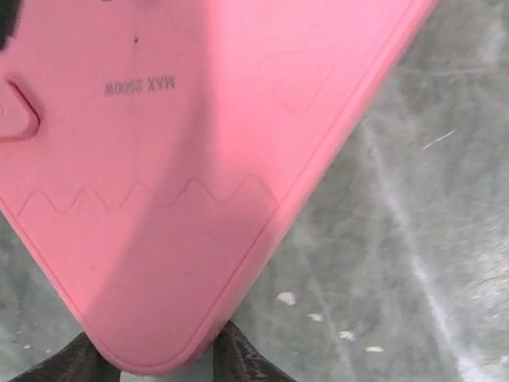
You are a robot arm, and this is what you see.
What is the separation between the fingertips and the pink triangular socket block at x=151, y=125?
6.4 centimeters
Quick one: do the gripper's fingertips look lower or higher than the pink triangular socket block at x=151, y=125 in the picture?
lower
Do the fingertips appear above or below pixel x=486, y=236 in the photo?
below
